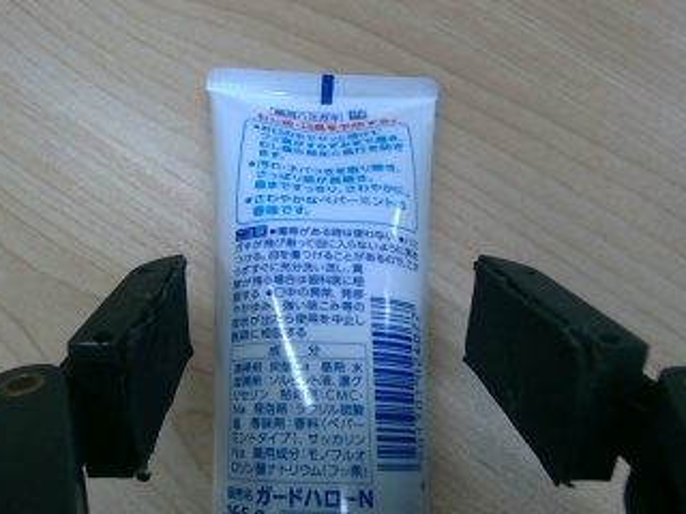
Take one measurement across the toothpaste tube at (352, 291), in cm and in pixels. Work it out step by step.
Real span ≈ 4.4 cm
Edge pixels: (217, 291), (425, 291)
Apparent span = 425 - 217 = 208 px
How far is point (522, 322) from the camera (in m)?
0.077
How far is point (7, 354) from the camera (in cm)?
11.6
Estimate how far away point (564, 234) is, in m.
0.124
